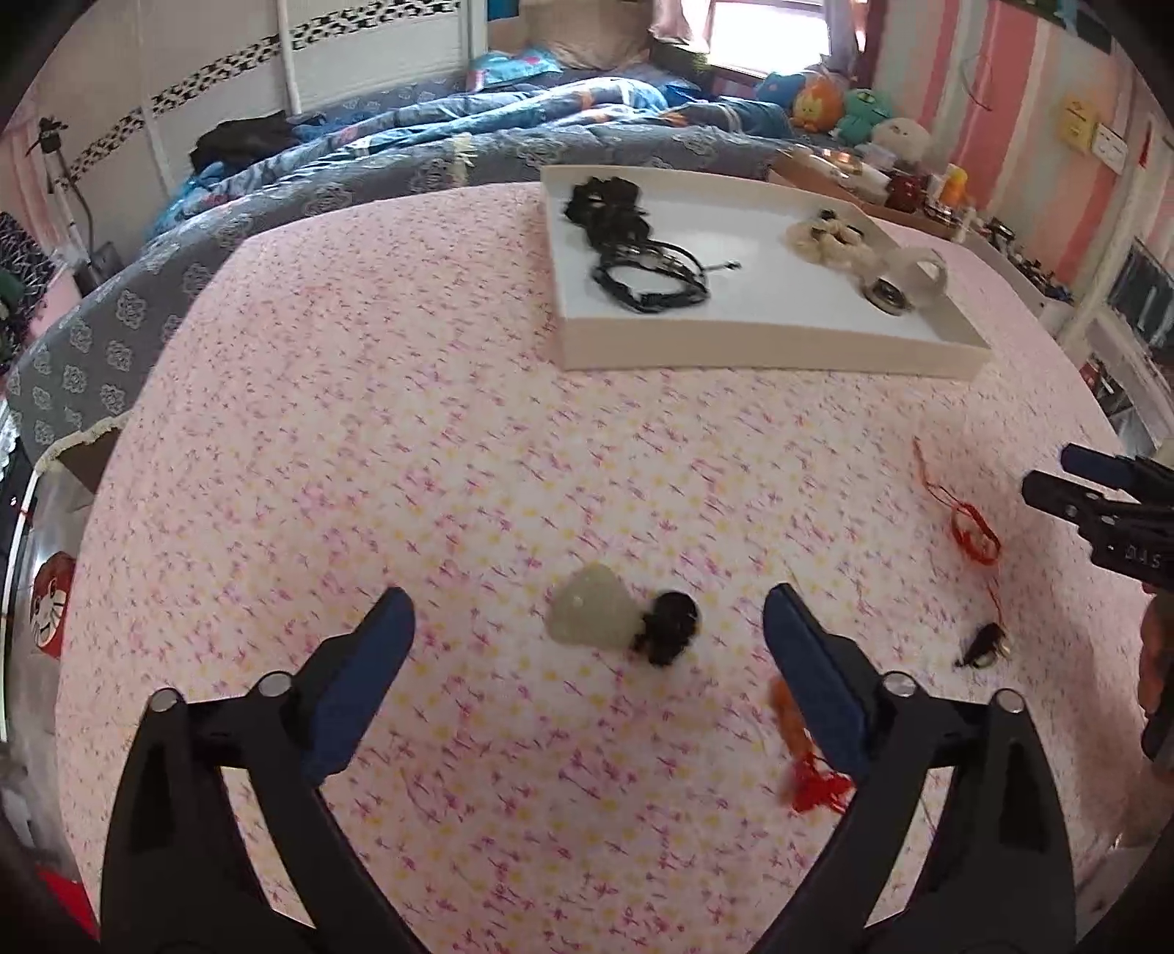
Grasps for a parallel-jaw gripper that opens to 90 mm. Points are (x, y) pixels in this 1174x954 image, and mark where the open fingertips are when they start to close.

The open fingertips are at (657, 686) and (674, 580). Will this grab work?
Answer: No

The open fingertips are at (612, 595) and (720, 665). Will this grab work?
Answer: Yes

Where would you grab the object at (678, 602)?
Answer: [[613, 613], [718, 647]]

